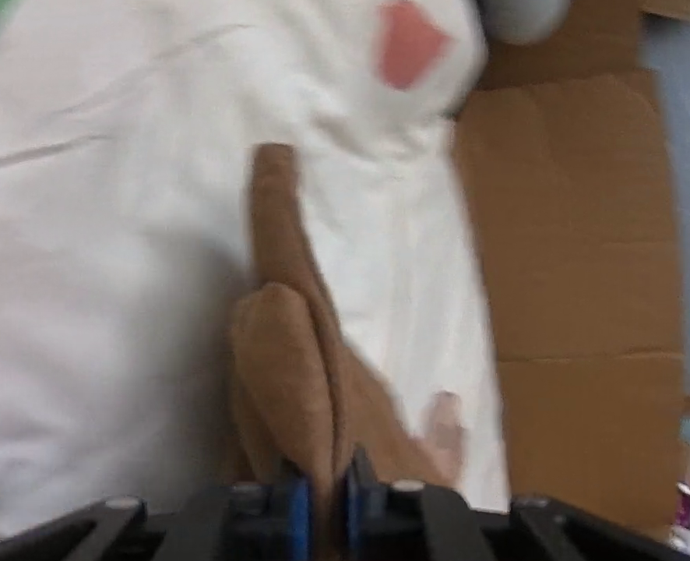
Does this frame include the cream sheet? Yes
